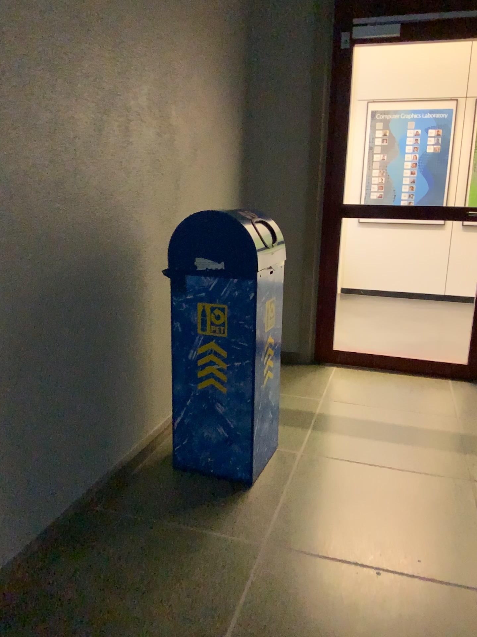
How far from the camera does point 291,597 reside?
155 cm

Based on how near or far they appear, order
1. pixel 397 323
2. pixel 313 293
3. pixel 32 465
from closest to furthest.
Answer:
pixel 32 465
pixel 313 293
pixel 397 323

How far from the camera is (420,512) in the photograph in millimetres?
1974

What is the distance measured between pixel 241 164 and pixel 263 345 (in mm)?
1729

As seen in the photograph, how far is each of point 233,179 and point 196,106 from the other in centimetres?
81

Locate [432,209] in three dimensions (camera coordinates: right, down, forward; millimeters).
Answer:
(1249, -656, 3377)

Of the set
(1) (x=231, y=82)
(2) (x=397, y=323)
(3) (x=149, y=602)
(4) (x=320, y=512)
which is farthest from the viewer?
(2) (x=397, y=323)

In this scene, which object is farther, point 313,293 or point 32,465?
point 313,293

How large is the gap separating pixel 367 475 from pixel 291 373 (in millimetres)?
1305

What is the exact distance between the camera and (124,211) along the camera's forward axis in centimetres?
207

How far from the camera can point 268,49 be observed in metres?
3.34

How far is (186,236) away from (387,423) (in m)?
1.49

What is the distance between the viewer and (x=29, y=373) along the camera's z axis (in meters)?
1.60

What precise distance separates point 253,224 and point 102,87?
28.5 inches

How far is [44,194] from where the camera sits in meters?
1.59

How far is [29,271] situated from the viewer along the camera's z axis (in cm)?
156

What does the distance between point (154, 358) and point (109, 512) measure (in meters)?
0.69

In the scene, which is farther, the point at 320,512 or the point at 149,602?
the point at 320,512

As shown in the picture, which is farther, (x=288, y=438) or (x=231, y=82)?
(x=231, y=82)

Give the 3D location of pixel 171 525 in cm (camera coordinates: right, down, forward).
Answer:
(-23, 76, 187)

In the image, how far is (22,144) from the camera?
148 centimetres

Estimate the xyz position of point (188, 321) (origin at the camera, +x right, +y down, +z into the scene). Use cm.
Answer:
(-19, 4, 209)

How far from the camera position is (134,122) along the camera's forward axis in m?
2.06
